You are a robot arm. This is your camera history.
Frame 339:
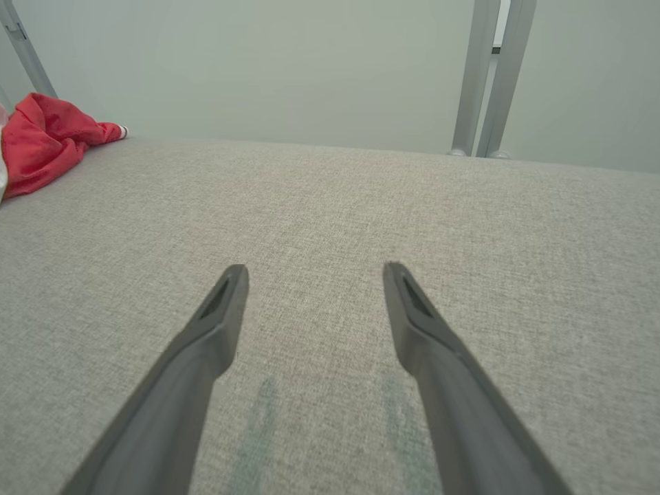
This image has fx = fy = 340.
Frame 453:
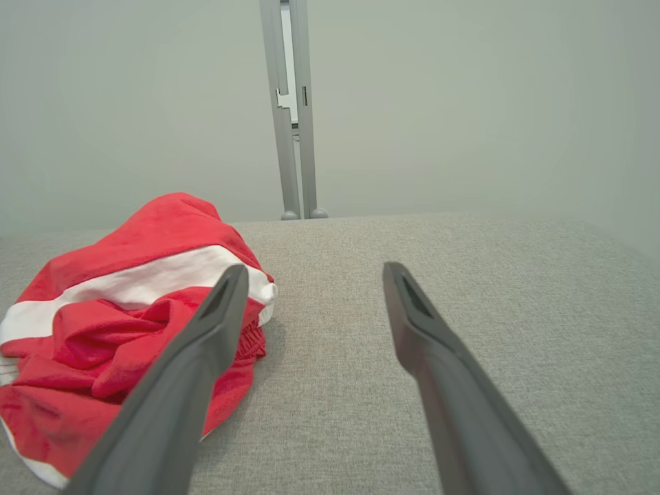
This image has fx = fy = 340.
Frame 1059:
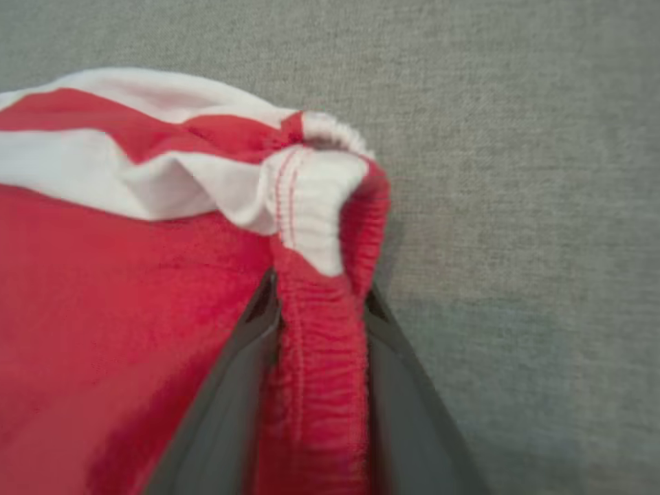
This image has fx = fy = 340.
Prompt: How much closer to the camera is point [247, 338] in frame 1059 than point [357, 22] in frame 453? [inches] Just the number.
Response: 21.3

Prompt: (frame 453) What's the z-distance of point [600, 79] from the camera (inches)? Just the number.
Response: 26.4

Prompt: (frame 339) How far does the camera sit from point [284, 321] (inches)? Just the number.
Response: 6.2

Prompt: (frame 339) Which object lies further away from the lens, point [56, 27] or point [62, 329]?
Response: point [56, 27]

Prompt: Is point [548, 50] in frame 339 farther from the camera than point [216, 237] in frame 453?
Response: yes

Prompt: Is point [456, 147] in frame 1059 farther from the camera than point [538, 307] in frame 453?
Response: no

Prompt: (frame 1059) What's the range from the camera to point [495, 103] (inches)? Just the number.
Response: 3.8

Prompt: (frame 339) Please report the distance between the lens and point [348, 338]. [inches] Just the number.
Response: 5.9

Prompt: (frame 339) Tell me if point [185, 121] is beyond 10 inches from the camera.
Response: yes

